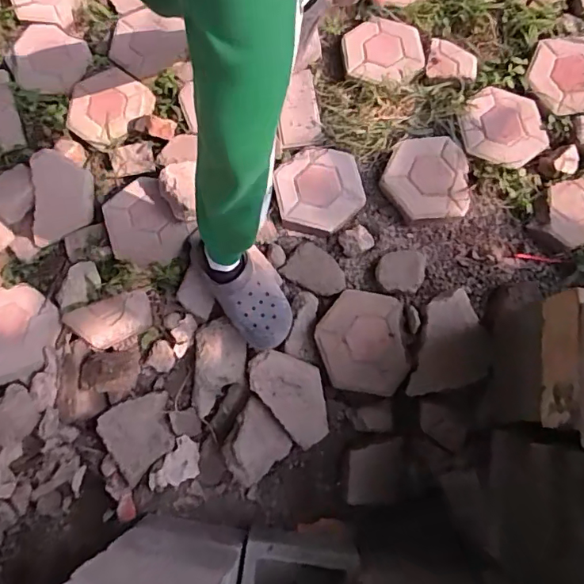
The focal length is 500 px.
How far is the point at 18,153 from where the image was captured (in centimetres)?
117.4

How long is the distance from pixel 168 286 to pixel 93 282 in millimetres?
164

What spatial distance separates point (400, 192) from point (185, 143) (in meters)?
0.535

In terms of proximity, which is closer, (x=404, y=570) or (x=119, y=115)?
(x=404, y=570)

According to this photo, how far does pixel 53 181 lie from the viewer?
1.123 meters

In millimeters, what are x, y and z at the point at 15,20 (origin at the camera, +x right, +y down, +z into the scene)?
(-745, -732, 1223)

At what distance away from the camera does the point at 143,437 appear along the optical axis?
1078mm

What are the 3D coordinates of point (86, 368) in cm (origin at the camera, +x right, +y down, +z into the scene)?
(-42.6, 14.3, 108.0)

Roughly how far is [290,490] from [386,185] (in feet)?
2.137

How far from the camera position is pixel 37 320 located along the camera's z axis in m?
1.110

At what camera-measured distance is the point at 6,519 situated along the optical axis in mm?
1090

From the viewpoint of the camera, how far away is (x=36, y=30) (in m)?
1.211

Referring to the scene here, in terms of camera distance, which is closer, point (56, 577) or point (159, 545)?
point (159, 545)

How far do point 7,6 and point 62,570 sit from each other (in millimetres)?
1342

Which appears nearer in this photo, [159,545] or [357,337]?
[159,545]

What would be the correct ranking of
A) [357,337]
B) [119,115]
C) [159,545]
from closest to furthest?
[159,545]
[357,337]
[119,115]

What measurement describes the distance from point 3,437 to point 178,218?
0.548m

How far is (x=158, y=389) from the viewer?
111.2 centimetres

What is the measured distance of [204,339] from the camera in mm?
1058

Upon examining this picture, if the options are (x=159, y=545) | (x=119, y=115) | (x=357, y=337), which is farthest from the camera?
(x=119, y=115)

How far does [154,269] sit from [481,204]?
75.3 centimetres

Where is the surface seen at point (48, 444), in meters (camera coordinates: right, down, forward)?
(-0.498, 0.295, 1.094)

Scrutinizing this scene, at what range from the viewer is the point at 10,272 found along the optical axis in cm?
113.3
